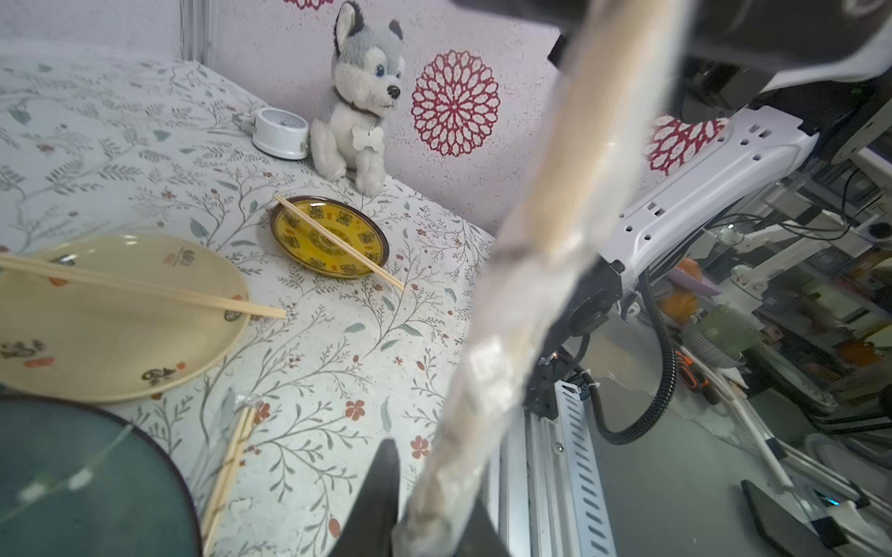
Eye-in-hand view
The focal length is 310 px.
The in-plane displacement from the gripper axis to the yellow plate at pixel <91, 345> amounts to 22 cm left and 5 cm down.
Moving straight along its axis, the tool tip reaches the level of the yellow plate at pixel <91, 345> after 11 cm.
